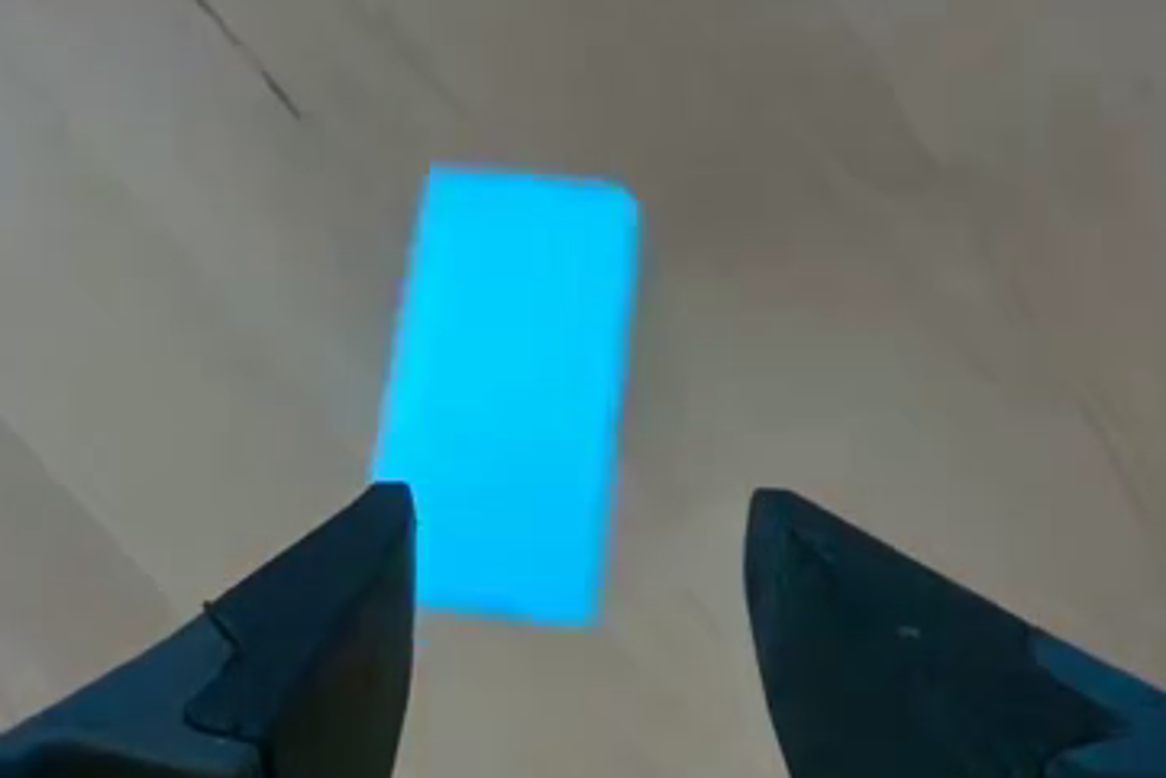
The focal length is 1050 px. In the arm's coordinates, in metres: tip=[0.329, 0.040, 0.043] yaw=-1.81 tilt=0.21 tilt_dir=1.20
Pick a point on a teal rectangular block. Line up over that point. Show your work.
Teal rectangular block: at (508, 392)
Spot straight below the gripper: (610, 454)
Error right in the image: about -0.013 m
Error up in the image: about 0.006 m
Image right, in the arm's axes = (cos(yaw), sin(yaw)) = (cos(-1.81), sin(-1.81)) = (-0.237, -0.972)
Image up, in the arm's axes = (-sin(yaw), cos(yaw)) = (0.972, -0.237)
Move = error right * image right + error up * image up = -0.013 * (-0.237, -0.972) + 0.006 * (0.972, -0.237) = (0.009, 0.011) m
Goal = tip + move = (0.329, 0.040) + (0.009, 0.011) = (0.338, 0.051) m
Distance to move = sqrt(0.009^2 + 0.011^2) = 0.014 m
Lined up before the move (within 0.02 m)? 0.014 < 0.02, so yes
